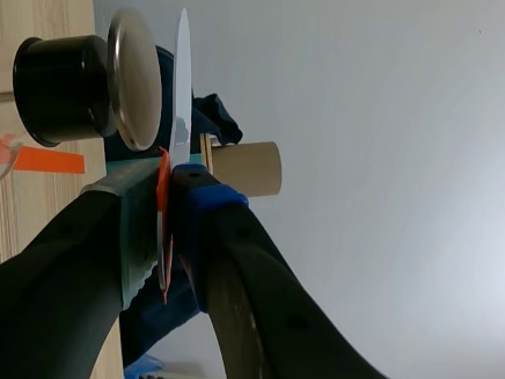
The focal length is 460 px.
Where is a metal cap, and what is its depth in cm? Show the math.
Pixel: (132, 78)
Edge pixels: (129, 9), (139, 150)
Size in the image = √((139 − 129)² + (150 − 9)²) = 141 px
Physical size ≈ 4.7 cm
Distance from the camera = focal length × physical size ÷ size in the image = 460 × 4.7 ÷ 141 = 15.3 cm
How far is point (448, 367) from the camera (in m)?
1.90
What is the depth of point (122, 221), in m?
0.10
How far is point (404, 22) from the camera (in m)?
0.98
